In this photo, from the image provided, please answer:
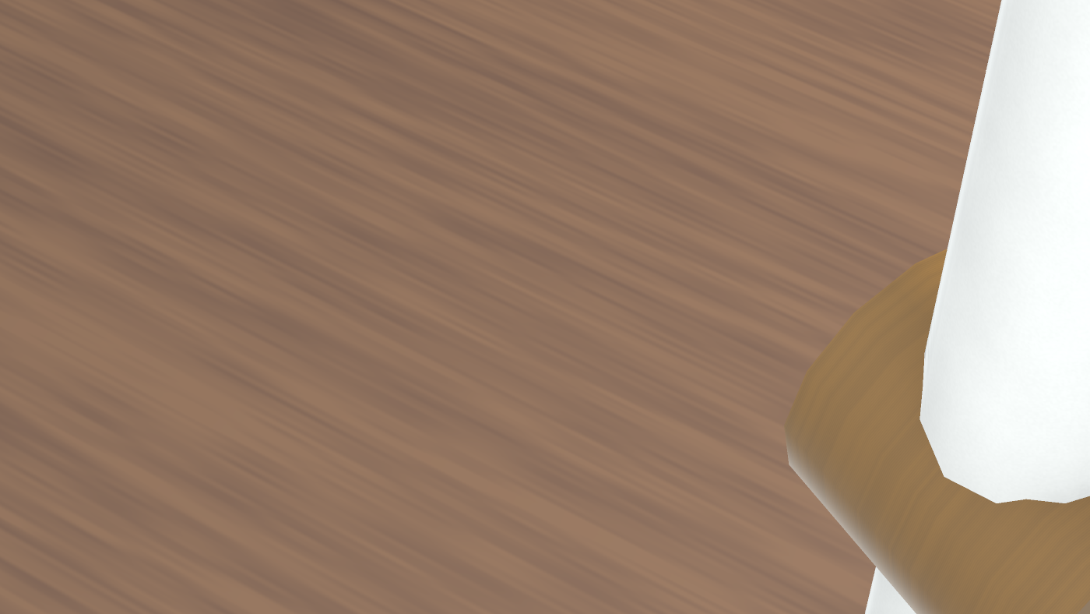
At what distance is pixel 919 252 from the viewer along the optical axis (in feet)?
2.586

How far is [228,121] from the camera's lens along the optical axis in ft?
2.683

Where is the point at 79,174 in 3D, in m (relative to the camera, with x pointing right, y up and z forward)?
(-0.154, 0.044, 0.799)

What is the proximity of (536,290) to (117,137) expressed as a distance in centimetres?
15.5

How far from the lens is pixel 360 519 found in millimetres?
710

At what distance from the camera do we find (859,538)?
0.531 m

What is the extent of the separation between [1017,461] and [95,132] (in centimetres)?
42.3

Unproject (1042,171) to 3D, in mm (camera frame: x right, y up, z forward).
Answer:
(88, 24, 426)

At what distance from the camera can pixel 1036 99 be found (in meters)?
0.417

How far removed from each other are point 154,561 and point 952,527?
28.2 centimetres

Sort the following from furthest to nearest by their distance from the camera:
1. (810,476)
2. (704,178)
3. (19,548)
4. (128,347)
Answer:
(704,178), (128,347), (19,548), (810,476)

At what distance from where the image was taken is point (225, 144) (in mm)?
810

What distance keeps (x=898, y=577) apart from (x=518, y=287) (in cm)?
27.3

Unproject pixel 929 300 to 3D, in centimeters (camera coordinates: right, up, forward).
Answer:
(8.2, 0.1, 51.4)

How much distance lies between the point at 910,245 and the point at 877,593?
25.1 cm

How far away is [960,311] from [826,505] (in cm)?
8.4

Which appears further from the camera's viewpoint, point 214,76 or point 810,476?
point 214,76

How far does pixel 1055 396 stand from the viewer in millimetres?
462

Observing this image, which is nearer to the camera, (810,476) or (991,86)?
(991,86)

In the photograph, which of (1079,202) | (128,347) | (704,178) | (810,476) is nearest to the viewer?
(1079,202)

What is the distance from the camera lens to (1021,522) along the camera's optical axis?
487 mm

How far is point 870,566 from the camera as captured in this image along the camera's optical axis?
70.4cm
